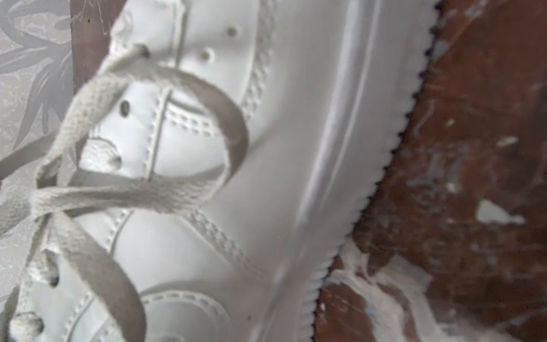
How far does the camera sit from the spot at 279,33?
approximately 3 in
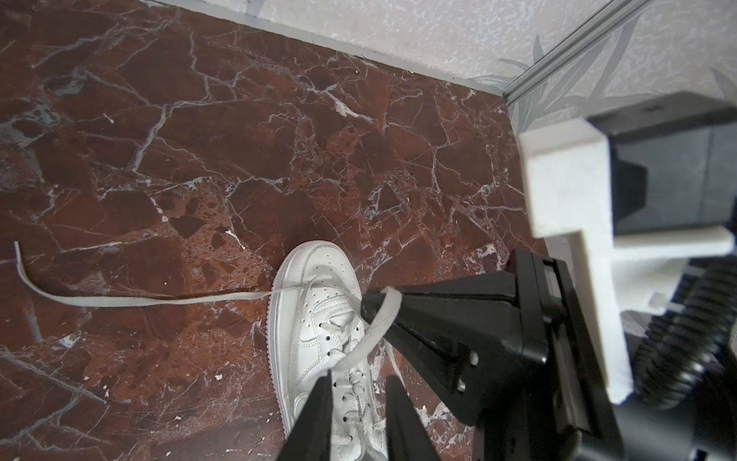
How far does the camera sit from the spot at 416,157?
approximately 19 in
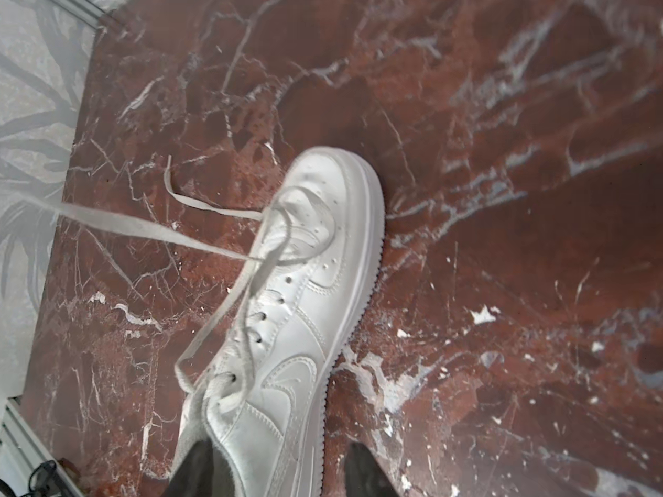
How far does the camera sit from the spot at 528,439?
approximately 8 in
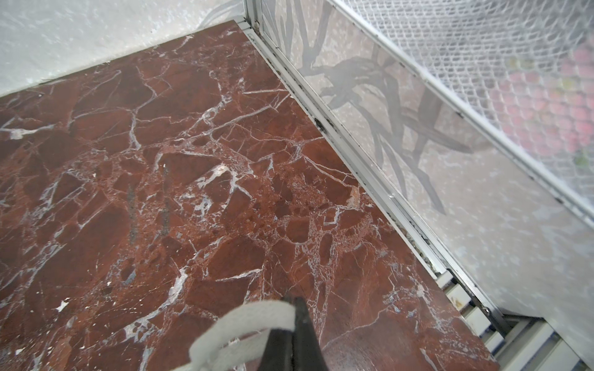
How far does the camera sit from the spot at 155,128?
approximately 14 in
